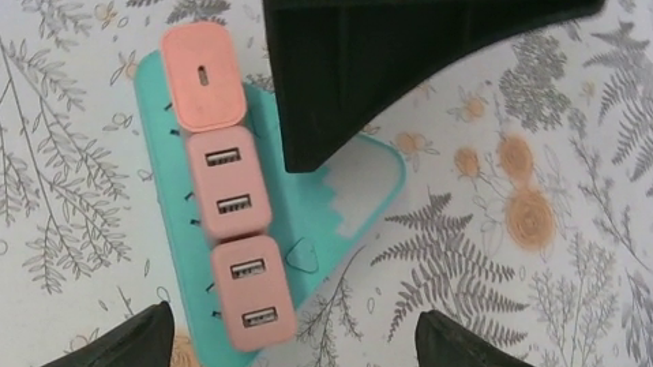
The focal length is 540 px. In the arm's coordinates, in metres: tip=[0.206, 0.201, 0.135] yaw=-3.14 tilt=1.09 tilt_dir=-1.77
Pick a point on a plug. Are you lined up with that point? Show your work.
Plug: at (259, 315)
Going straight down, the gripper lands at: (245, 327)
Error right in the picture ≈ 0.005 m
Error up in the picture ≈ 0.005 m
Picture right, in the arm's axes = (cos(yaw), sin(yaw)) = (cos(-3.14), sin(-3.14)) = (-1.000, -0.002)
Picture up, in the arm's axes = (-sin(yaw), cos(yaw)) = (0.002, -1.000)
Move = error right · picture right + error up · picture up = 0.005 · (-1.000, -0.002) + 0.005 · (0.002, -1.000) = (-0.005, -0.005) m
New position = tip + move = (0.206, 0.201) + (-0.005, -0.005) = (0.201, 0.196) m
Length of the move = √((-0.005)² + (-0.005)²) = 0.007 m
Lined up (within 0.02 m)? 0.007 < 0.02, so yes
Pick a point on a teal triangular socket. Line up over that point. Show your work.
Teal triangular socket: at (326, 209)
Going straight down, the gripper lands at: (245, 327)
Error right in the picture ≈ 0.044 m
Error up in the picture ≈ 0.057 m
Picture right, in the arm's axes = (cos(yaw), sin(yaw)) = (cos(-3.14), sin(-3.14)) = (-1.000, -0.002)
Picture up, in the arm's axes = (-sin(yaw), cos(yaw)) = (0.002, -1.000)
Move = error right · picture right + error up · picture up = 0.044 · (-1.000, -0.002) + 0.057 · (0.002, -1.000) = (-0.044, -0.057) m
New position = tip + move = (0.206, 0.201) + (-0.044, -0.057) = (0.162, 0.144) m
Length of the move = √((-0.044)² + (-0.057)²) = 0.072 m
Lined up before the move (within 0.02 m)? 0.072 ≥ 0.02, so no
